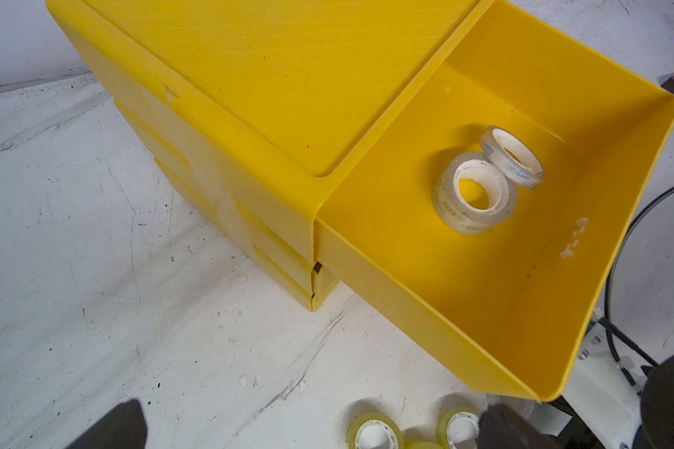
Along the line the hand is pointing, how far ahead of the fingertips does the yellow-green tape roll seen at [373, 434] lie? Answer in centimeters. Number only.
13.7
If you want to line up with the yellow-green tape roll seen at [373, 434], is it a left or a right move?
right
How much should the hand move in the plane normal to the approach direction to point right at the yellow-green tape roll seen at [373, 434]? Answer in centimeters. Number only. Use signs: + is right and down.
(5.2, 20.8)
